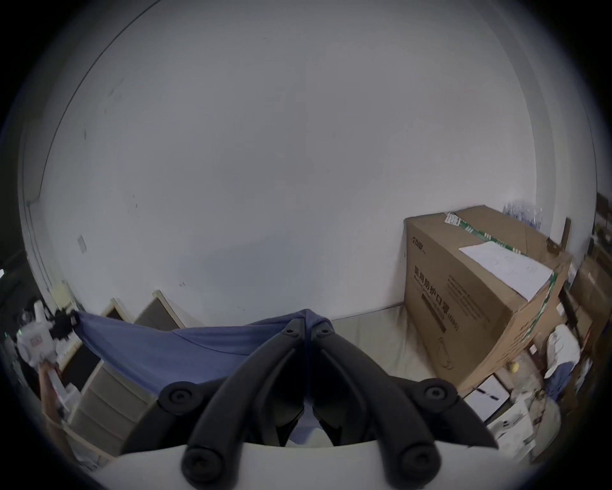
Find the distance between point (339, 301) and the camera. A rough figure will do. Approx. 92 centimeters
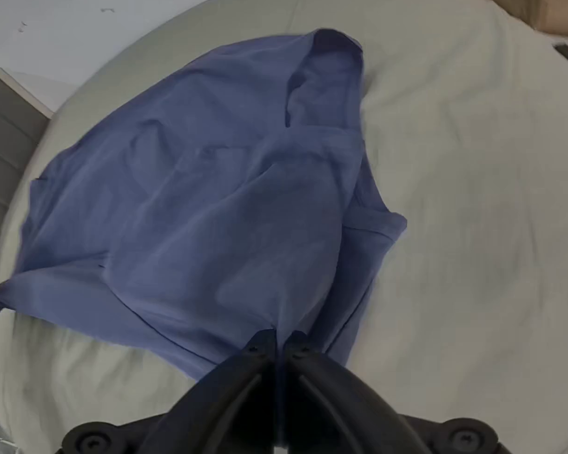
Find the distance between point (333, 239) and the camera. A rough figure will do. Approx. 17 centimeters
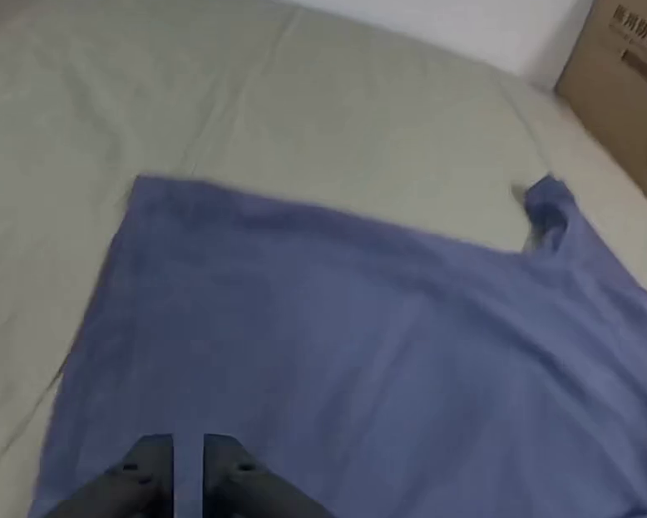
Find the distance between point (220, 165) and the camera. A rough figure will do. Approx. 42 centimeters
